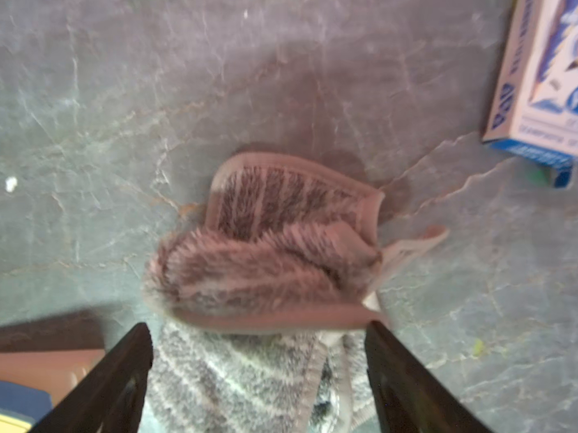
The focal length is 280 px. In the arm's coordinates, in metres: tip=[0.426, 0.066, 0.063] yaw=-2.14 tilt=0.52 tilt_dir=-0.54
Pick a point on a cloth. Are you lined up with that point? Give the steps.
Cloth: at (295, 236)
Spot straight below the gripper: (258, 336)
Error right in the picture ≈ 0.014 m
Error up in the picture ≈ 0.033 m
Picture right, in the arm's axes = (cos(yaw), sin(yaw)) = (cos(-2.14), sin(-2.14)) = (-0.539, -0.842)
Picture up, in the arm's axes = (-sin(yaw), cos(yaw)) = (0.842, -0.539)
Move = error right × picture right + error up × picture up = 0.014 × (-0.539, -0.842) + 0.033 × (0.842, -0.539) = (0.020, -0.030) m
Target = tip + move = (0.426, 0.066) + (0.020, -0.030) = (0.446, 0.036) m
Length of the move = √(0.020² + (-0.030)²) = 0.036 m
Lined up (within 0.02 m)? 0.036 ≥ 0.02, so no
